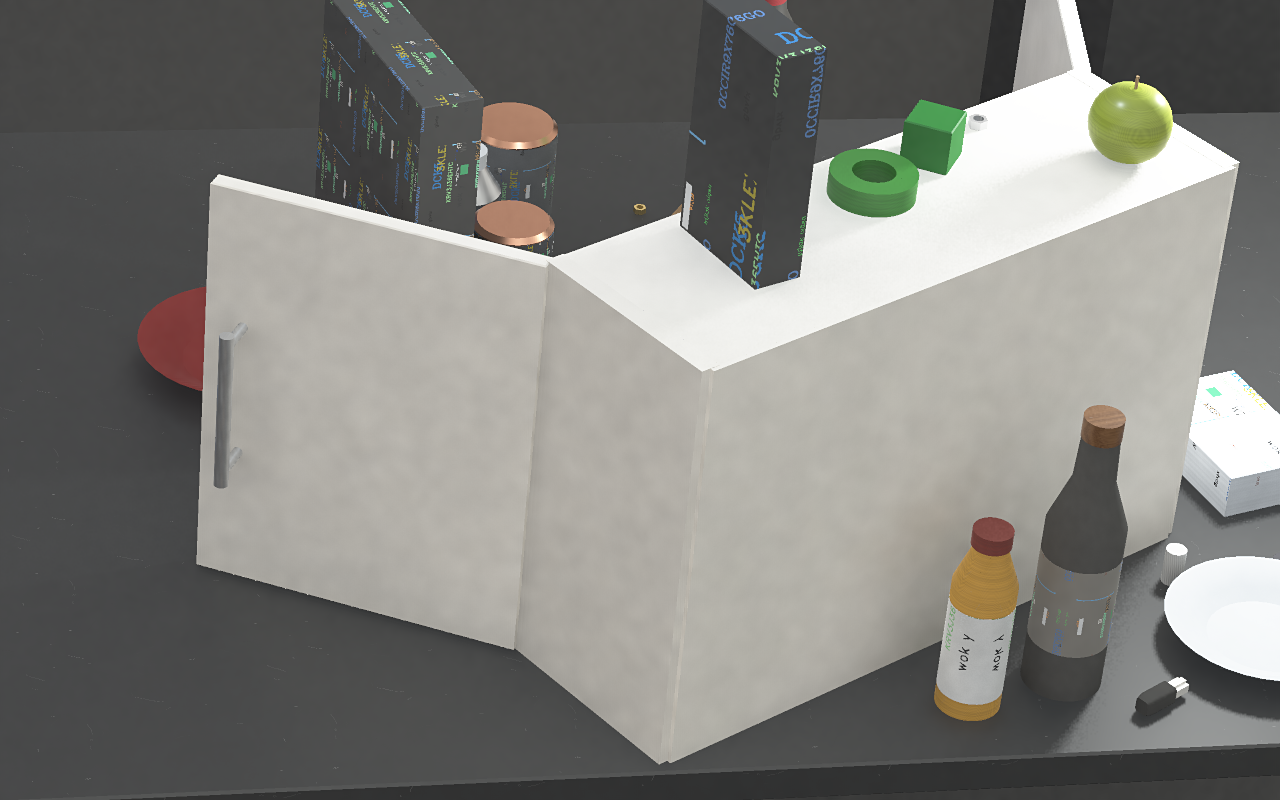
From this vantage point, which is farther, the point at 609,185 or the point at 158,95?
the point at 158,95

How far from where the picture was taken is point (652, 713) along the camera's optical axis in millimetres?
3146

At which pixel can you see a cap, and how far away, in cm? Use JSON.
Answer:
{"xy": [1173, 562], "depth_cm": 338.4}

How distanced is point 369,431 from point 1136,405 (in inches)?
22.92

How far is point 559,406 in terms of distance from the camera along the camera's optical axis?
3120mm

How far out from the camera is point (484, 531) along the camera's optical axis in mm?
3206

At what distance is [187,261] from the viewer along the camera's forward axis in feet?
12.02

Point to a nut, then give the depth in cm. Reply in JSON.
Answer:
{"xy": [978, 122], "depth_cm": 327.7}

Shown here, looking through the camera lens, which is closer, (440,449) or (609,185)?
(440,449)

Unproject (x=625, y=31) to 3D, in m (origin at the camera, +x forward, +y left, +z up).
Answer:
(5.376, 0.017, 0.444)

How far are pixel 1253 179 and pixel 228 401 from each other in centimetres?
113.7

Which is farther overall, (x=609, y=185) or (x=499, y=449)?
(x=609, y=185)

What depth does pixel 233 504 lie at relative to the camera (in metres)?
3.27

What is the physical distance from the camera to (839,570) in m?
3.18

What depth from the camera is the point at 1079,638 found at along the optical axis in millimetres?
3231

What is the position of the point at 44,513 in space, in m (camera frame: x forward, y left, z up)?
(3.351, 0.448, -0.085)

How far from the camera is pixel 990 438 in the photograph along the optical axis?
322.8 centimetres

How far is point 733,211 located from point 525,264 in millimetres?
148

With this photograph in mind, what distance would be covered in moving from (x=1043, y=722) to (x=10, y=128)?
84.78 inches
